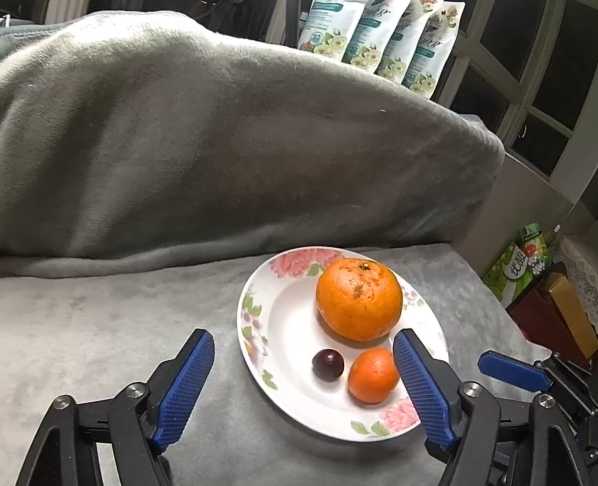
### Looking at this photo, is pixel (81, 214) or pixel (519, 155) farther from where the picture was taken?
pixel (519, 155)

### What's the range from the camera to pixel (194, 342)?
around 105mm

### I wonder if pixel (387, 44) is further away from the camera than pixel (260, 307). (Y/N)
Y

